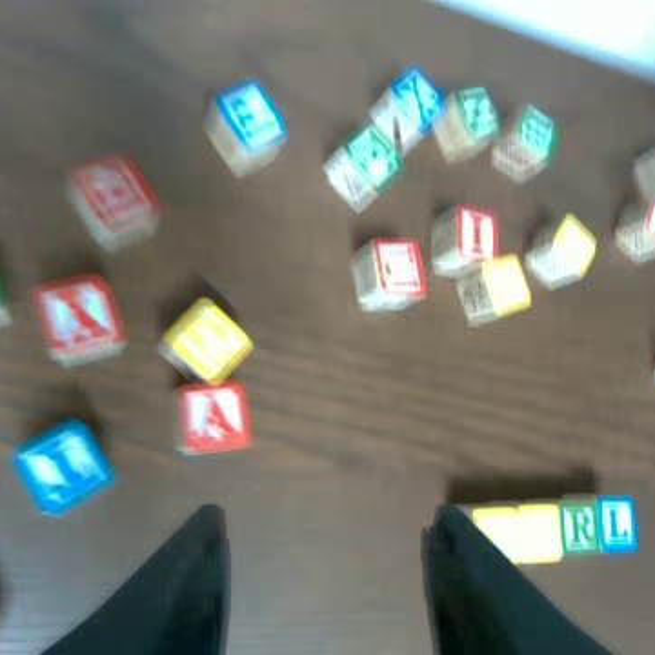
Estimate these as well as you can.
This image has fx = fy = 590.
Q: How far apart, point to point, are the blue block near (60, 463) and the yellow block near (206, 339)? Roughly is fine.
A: 3 in
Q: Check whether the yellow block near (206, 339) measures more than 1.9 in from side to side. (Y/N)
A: N
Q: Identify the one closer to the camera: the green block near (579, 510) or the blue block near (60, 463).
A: the blue block
